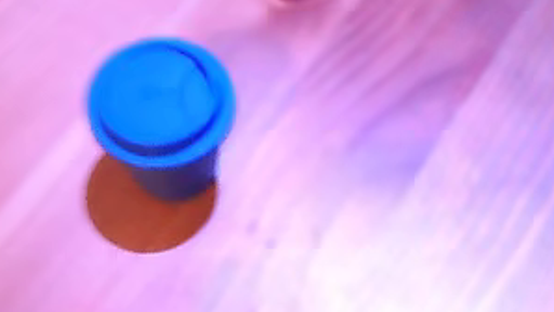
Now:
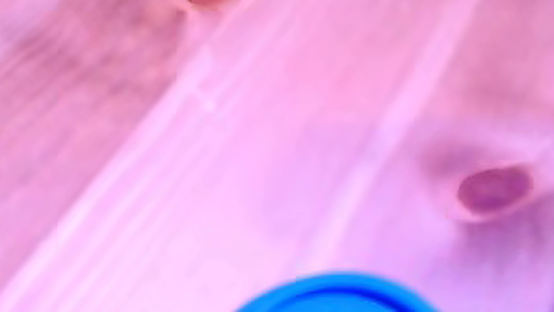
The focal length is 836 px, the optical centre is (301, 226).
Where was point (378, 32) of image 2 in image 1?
out of view
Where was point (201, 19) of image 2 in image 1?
out of view
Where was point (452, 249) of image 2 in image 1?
[260, 23]
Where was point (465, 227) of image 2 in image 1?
[273, 10]
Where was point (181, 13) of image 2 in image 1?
out of view
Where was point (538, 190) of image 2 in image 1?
out of view
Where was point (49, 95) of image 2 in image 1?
out of view
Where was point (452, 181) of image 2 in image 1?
out of view
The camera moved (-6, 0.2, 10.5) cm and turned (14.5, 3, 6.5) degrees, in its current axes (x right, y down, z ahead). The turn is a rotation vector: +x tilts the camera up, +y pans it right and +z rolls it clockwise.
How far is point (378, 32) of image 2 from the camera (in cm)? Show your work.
Match in image 1: out of view, so can't triangulate
Depth ≈ 20.2 cm
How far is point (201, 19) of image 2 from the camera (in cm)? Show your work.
Match in image 1: out of view, so can't triangulate
Depth ≈ 20.1 cm
